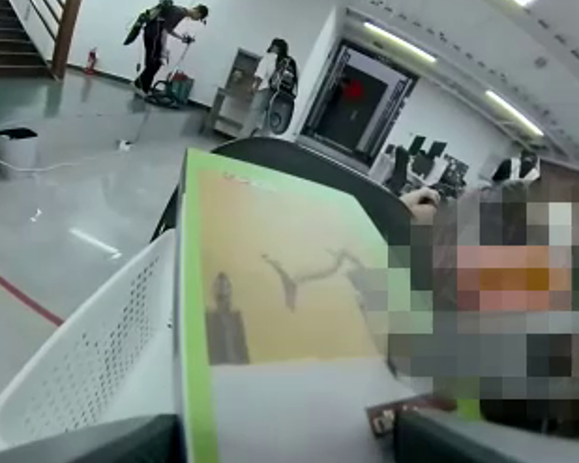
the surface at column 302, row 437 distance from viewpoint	0.09 m.
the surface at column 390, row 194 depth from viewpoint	0.44 m.
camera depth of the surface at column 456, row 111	5.26 m.
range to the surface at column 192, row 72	3.82 m.
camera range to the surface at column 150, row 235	1.42 m.
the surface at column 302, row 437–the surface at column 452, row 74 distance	5.92 m.
